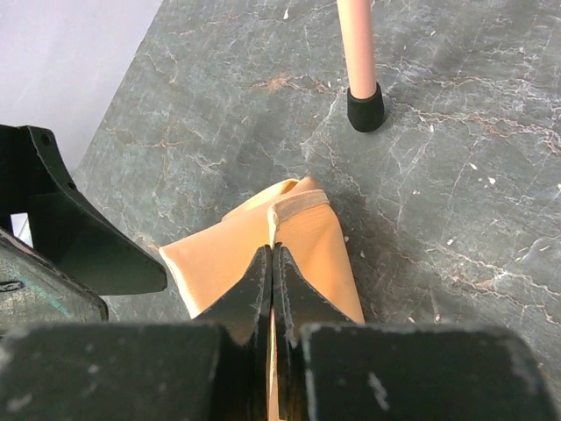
Between point (102, 59) and point (302, 45), the nearer to the camera turns out to be point (302, 45).
The z-distance from the camera to point (228, 82) is 32 centimetres.
Measured in 3D, the distance from point (144, 295) to point (228, 82) is 20 centimetres.
Between point (510, 236) and point (144, 295), the one that lies farther from the camera is point (144, 295).
